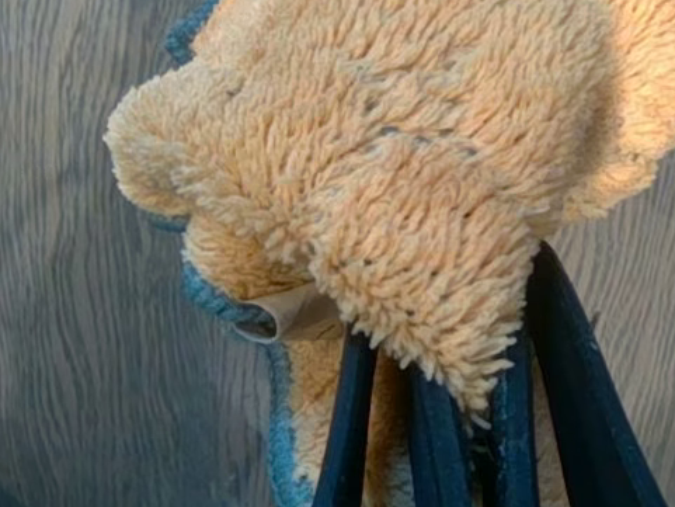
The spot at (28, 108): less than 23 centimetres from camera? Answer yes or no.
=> No.
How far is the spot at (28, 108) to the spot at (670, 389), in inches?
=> About 13.4 inches.
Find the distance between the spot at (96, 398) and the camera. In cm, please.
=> About 47.3 centimetres.
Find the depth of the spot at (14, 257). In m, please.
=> About 0.446 metres.
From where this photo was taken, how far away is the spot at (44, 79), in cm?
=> About 41.2 centimetres.
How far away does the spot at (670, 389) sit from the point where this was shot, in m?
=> About 0.450 metres.
